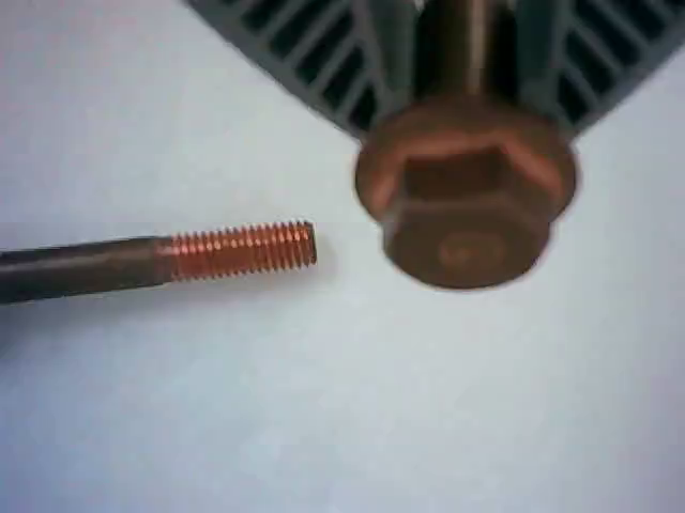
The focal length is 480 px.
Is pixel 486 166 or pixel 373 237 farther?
pixel 373 237

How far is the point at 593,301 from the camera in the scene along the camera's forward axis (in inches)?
8.21

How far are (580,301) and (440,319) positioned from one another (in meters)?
0.060

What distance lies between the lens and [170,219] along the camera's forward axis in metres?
0.226

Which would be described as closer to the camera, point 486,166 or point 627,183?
point 486,166

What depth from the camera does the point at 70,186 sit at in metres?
0.228

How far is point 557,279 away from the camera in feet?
0.685

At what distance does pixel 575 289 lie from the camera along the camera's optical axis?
0.684ft

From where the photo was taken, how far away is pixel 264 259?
7.41 inches

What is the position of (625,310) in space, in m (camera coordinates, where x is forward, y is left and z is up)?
(0.207, -0.121, -0.023)

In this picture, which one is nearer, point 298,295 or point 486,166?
point 486,166

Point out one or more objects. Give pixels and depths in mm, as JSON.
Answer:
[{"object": "loose bolt", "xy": [241, 249], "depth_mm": 187}, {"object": "held bolt", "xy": [466, 197], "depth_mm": 63}]

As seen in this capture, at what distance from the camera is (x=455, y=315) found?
8.61 inches

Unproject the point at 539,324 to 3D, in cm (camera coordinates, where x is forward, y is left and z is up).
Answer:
(21.4, -8.7, -3.0)

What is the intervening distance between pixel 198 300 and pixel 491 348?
0.139 metres

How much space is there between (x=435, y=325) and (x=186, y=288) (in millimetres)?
119

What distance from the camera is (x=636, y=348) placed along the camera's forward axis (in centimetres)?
21.0

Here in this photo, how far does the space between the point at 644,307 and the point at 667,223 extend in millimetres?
36
